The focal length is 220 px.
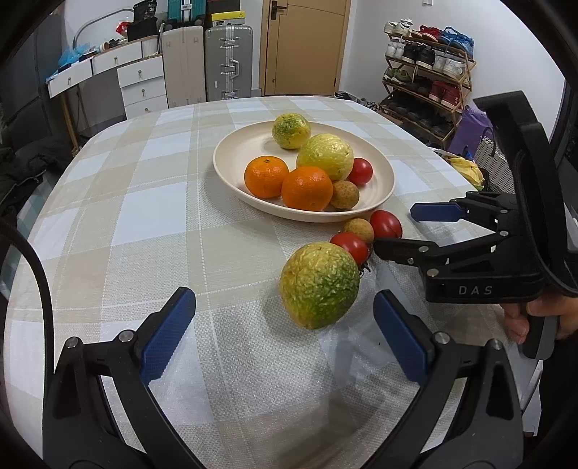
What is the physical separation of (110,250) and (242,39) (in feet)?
6.785

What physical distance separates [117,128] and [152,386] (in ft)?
1.930

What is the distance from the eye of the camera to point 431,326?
0.482ft

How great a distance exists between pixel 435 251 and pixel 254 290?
0.140m

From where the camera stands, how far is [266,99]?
0.545 metres

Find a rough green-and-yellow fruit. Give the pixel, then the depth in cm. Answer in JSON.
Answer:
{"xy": [319, 285], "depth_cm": 12.6}

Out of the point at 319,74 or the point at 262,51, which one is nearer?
the point at 262,51

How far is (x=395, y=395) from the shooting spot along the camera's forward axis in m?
0.109

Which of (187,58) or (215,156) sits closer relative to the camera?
(215,156)

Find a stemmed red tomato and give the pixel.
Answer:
(349, 245)

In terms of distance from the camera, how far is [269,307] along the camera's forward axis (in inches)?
6.35

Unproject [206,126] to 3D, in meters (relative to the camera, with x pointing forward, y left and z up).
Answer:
(0.386, 0.152, 0.197)

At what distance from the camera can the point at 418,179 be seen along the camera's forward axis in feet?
1.001

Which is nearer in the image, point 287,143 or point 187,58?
point 287,143

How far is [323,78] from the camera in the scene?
8.104ft

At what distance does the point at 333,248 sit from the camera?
0.477 ft

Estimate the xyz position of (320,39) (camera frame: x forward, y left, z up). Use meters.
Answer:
(2.030, -0.475, 2.376)

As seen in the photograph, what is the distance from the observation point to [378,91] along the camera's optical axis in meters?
2.075

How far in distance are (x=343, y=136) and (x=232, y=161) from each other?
0.189 metres
